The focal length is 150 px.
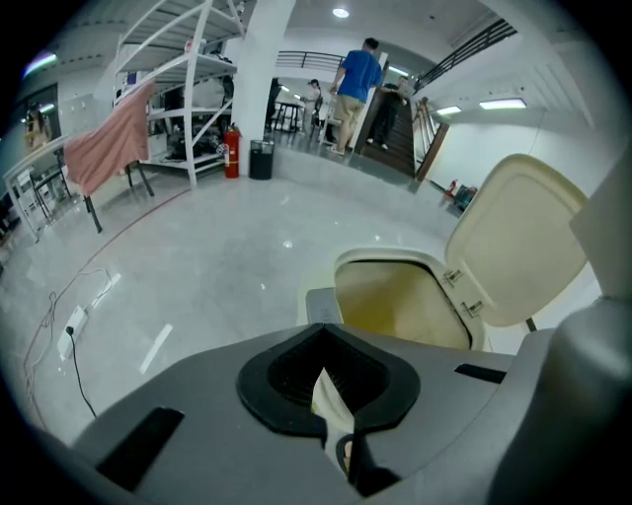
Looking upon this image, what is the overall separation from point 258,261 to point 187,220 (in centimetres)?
53.2

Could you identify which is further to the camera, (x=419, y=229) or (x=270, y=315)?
(x=419, y=229)

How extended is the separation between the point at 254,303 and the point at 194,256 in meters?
0.358

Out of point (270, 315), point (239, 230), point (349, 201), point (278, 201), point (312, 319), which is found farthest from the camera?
point (349, 201)

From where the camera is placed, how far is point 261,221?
82.3 centimetres

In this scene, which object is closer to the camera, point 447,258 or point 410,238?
point 447,258

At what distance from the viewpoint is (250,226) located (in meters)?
0.769

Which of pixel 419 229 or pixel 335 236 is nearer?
pixel 335 236

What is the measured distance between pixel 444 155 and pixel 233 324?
228.82 inches

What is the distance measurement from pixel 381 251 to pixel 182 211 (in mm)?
1086

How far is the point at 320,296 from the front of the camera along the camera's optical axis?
126mm

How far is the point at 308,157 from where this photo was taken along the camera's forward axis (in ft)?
3.949

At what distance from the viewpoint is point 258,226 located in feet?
2.583

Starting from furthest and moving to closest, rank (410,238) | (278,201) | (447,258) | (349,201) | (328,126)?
(328,126) → (349,201) → (410,238) → (278,201) → (447,258)

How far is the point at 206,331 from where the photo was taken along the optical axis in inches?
14.49

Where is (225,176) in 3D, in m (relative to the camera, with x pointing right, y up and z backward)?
(-0.862, 0.701, -1.157)

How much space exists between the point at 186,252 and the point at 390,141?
12.647 feet

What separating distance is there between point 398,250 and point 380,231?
0.949 meters

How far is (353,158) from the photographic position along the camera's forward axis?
1726 millimetres

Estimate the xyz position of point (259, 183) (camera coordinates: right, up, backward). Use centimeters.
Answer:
(-51.7, 58.7, -117.1)

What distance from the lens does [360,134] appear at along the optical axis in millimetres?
2264

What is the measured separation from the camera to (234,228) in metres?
0.727

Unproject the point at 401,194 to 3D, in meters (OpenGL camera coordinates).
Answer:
(0.757, 0.526, -1.222)
